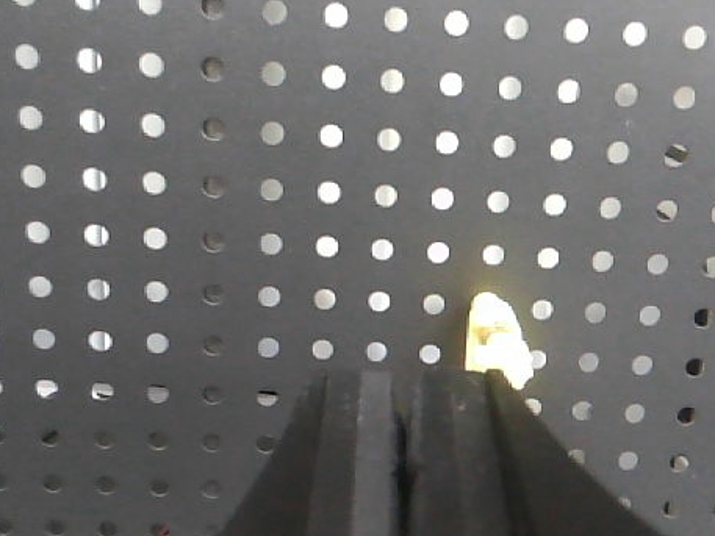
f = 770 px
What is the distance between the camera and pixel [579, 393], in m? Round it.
0.22 meters.

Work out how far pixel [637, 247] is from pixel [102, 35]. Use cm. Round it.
approx 15 centimeters

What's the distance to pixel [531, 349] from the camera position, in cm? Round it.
I'd say 22 centimeters.

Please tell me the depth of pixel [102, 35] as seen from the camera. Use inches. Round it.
Approximately 8 inches.

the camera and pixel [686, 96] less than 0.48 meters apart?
Yes

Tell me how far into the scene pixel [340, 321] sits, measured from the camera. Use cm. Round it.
I'd estimate 22 centimeters.

